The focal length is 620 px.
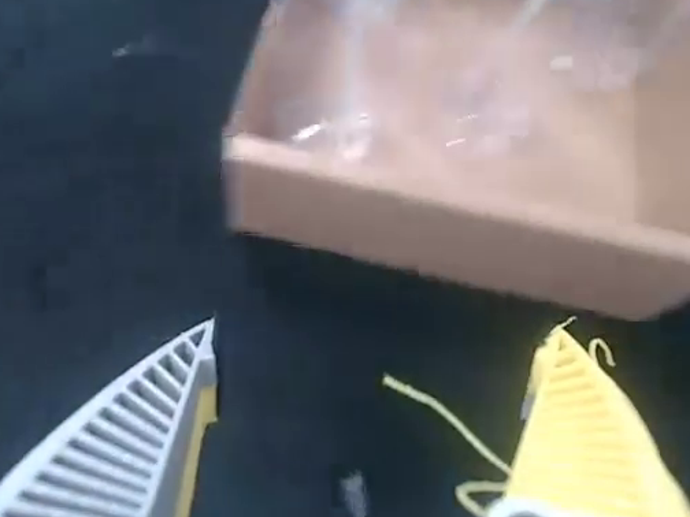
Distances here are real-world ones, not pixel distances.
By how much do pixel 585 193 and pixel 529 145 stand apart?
29 millimetres

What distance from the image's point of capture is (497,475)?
0.209 metres

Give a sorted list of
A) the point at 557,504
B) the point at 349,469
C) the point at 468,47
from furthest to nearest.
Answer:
the point at 468,47 → the point at 349,469 → the point at 557,504

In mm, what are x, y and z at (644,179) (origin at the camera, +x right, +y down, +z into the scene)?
(116, -31, 254)

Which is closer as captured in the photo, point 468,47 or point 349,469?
point 349,469

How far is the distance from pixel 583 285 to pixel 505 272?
0.083 ft

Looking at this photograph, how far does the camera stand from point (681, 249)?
18.9 cm

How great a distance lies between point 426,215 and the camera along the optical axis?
0.635 ft

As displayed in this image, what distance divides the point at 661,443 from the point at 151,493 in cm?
19.0

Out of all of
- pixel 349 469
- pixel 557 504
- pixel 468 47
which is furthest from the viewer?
pixel 468 47

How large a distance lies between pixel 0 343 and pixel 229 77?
0.136 m

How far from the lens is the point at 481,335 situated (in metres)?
0.226

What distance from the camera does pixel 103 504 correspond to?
0.082 meters

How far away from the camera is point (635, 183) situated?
10.11 inches

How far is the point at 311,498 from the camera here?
7.83 inches

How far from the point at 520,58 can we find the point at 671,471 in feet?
0.556

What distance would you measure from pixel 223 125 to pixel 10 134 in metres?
0.084

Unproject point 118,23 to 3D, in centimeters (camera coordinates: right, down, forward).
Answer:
(-9.8, -10.2, 26.1)

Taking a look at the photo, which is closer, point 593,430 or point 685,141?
point 593,430

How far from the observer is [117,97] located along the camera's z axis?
9.71 inches

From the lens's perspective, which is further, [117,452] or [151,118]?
[151,118]

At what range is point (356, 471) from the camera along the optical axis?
20.4cm

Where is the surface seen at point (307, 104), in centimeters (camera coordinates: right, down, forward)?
(-1.5, -6.3, 25.0)
